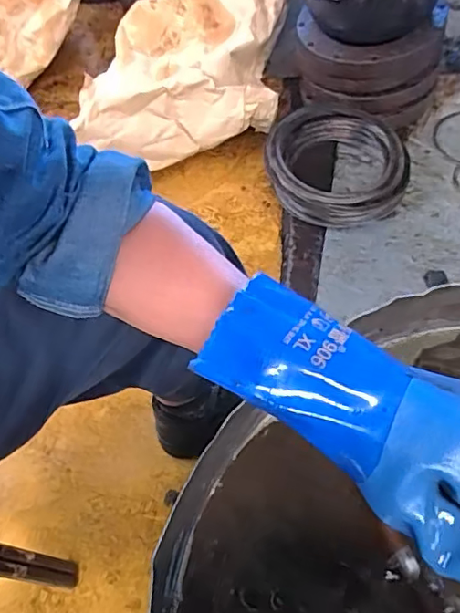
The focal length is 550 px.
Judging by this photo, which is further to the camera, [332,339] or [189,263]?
[189,263]

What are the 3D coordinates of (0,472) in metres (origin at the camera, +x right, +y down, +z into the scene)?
(-0.350, 0.257, 0.799)

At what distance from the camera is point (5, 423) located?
1.424 ft

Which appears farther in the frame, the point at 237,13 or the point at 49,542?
the point at 237,13

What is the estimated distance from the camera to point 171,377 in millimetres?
479

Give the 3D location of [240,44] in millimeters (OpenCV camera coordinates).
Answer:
(14, -439, 983)

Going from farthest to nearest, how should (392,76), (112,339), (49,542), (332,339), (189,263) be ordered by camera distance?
(392,76)
(49,542)
(112,339)
(189,263)
(332,339)

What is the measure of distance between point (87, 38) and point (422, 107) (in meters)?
0.822

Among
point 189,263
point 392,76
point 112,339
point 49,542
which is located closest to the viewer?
point 189,263

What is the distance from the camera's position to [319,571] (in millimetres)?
438

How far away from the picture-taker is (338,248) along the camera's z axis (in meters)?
0.902

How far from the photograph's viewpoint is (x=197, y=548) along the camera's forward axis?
1.475 ft

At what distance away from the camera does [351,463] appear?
0.303 metres

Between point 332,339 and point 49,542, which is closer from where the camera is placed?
point 332,339

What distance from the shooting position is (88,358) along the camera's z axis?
416 millimetres

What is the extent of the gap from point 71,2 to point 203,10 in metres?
0.288

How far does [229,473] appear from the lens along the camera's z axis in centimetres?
47.6

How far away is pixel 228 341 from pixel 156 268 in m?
0.072

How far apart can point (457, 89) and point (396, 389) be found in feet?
3.031

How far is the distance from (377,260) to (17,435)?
0.628 meters

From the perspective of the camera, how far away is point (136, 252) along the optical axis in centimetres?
34.8

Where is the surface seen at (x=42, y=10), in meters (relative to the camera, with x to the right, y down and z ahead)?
(-0.378, -0.580, 1.131)

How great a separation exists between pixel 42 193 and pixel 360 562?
366 millimetres
